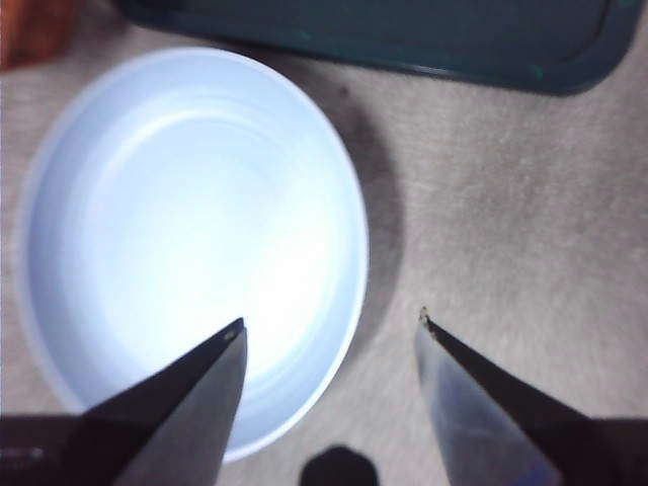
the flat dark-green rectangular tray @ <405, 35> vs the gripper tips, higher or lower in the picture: higher
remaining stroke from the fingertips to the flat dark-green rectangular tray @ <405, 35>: 129 millimetres
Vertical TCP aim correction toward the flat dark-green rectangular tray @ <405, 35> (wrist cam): up
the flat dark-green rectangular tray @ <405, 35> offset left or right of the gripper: right 33 millimetres
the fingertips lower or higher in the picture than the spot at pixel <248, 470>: higher
